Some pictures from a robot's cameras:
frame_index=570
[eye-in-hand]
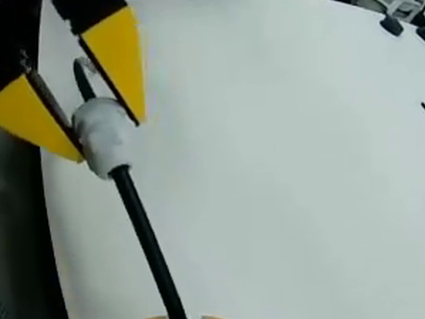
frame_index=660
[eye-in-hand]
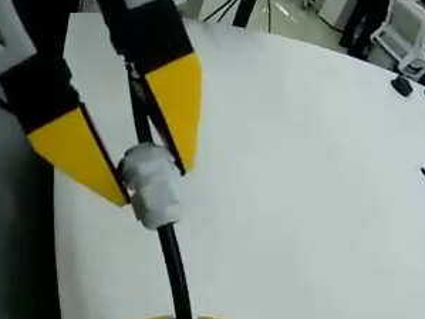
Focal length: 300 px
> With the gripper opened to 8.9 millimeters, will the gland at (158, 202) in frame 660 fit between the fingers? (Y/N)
N
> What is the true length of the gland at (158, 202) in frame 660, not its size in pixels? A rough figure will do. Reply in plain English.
That's around 32 millimeters.
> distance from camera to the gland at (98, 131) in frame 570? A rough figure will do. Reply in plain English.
That's 107 millimeters.
